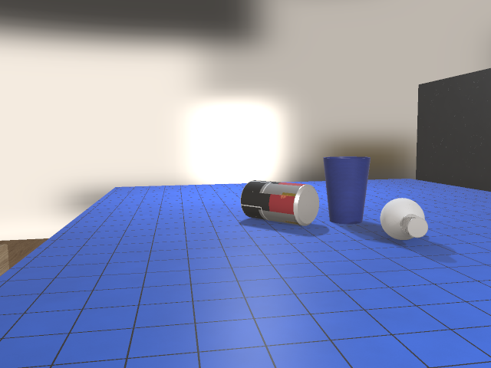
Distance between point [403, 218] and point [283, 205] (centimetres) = 18.9
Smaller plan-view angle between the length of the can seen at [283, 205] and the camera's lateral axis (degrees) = 44
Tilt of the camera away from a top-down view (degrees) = 84
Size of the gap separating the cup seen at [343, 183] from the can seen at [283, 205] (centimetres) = 1.9
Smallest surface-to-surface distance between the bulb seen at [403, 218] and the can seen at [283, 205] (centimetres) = 12.0
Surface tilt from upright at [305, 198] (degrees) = 0
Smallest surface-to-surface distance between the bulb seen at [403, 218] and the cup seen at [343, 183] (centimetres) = 8.4
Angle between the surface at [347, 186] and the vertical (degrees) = 6
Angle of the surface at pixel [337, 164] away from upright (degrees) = 6
